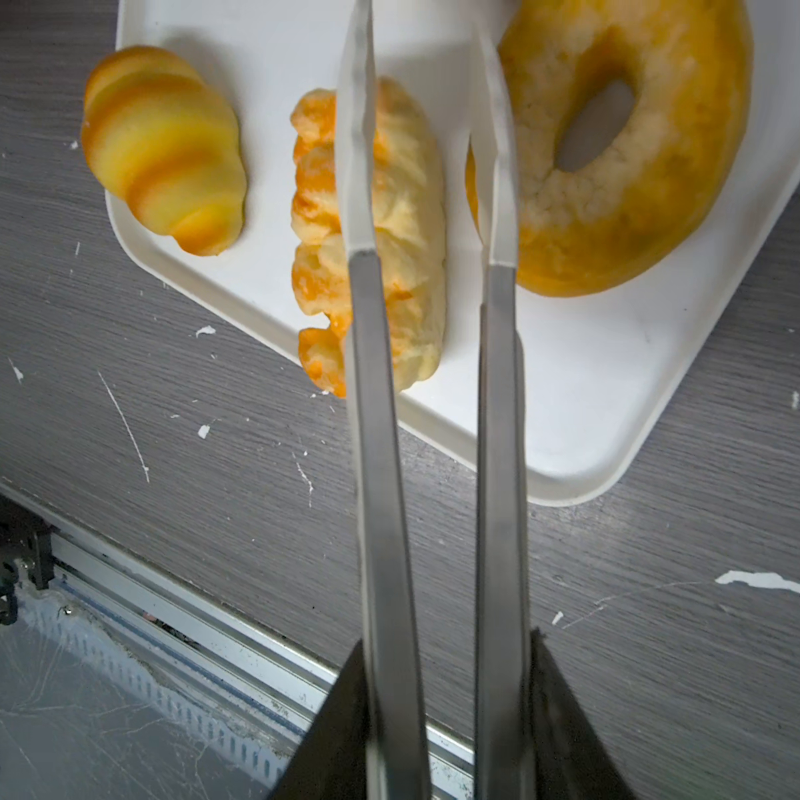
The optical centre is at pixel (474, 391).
Input: Position of the croissant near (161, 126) w.r.t. the fingertips, camera axes x right, y down, z forward, in centimeters.
Output: [-12.4, -16.4, 10.0]
